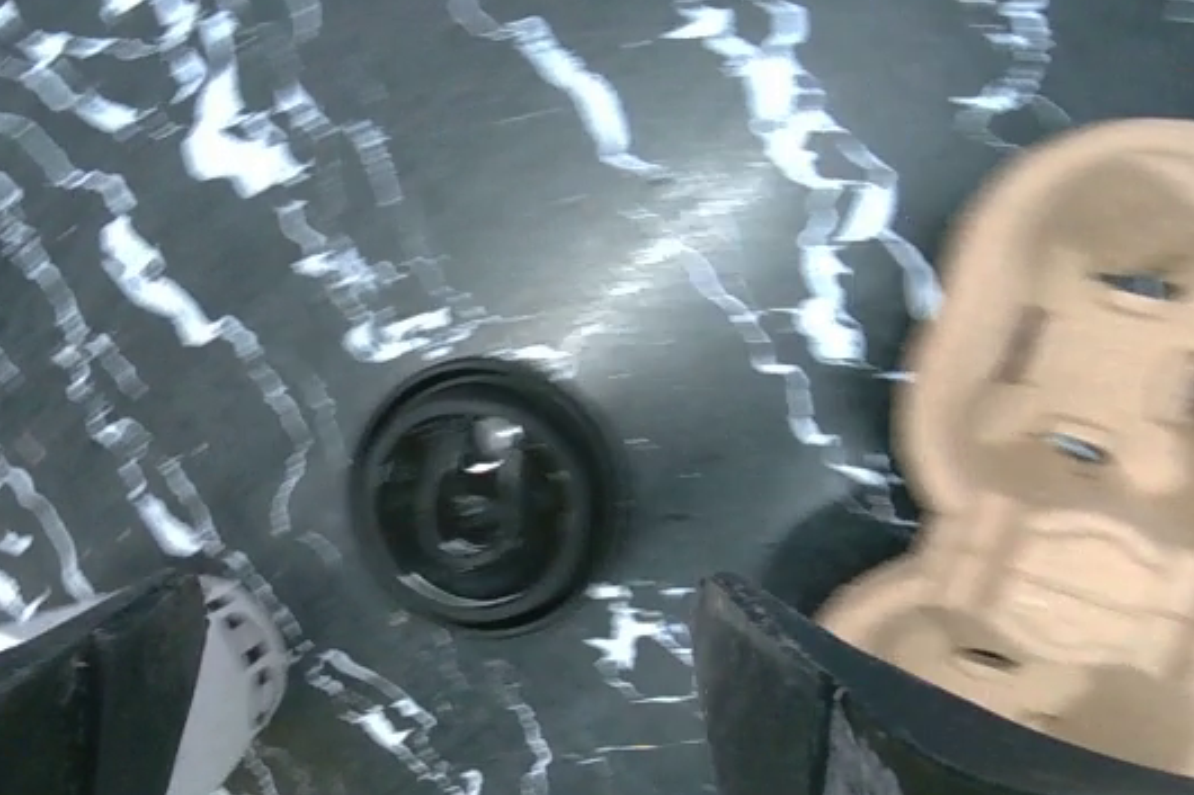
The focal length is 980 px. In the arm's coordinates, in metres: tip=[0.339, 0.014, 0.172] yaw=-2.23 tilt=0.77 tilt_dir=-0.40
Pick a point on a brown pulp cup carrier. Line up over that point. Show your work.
Brown pulp cup carrier: pixel (1170, 402)
Going straight down, the gripper lands at: (580, 474)
Error right in the picture ≈ 0.156 m
Error up in the picture ≈ 0.022 m
Picture right, in the arm's axes = (cos(yaw), sin(yaw)) = (cos(-2.23), sin(-2.23)) = (-0.612, -0.790)
Picture up, in the arm's axes = (-sin(yaw), cos(yaw)) = (0.790, -0.612)
Move = error right * picture right + error up * picture up = 0.156 * (-0.612, -0.790) + 0.022 * (0.790, -0.612) = (-0.078, -0.137) m
Goal = tip + move = (0.339, 0.014) + (-0.078, -0.137) = (0.261, -0.123) m
Distance to move = sqrt((-0.078)^2 + (-0.137)^2) = 0.158 m
Lined up before moving (within 0.02 m)? 0.158 >= 0.02, so no
